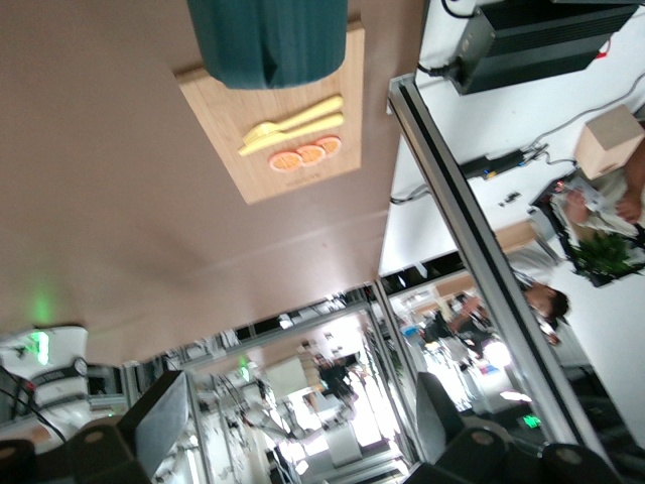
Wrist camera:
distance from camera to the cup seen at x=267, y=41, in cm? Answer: 16.7 centimeters.
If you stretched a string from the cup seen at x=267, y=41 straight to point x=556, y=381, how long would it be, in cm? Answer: 47.2 centimeters.
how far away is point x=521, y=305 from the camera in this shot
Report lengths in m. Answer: 0.483 meters.
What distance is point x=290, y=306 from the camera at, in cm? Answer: 171.2 centimeters.
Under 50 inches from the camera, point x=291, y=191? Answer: Yep.
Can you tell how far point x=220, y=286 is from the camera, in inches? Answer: 47.3 inches.
